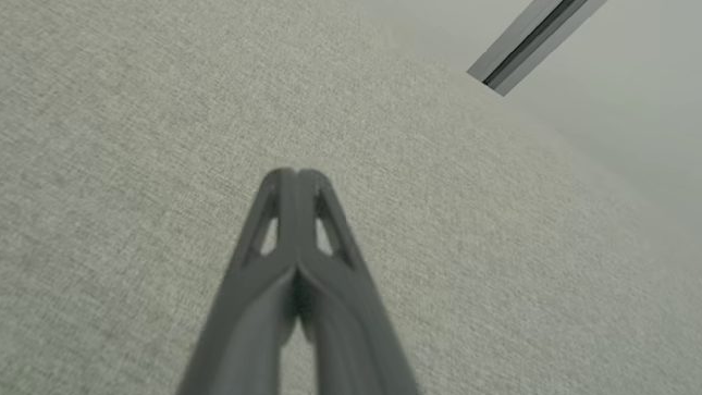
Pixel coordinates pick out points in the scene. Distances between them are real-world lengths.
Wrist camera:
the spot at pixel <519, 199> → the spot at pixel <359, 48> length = 5in
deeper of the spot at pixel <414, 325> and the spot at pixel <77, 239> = The spot at pixel <414, 325>
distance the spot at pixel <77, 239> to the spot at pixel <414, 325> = 5in
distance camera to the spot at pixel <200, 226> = 7in
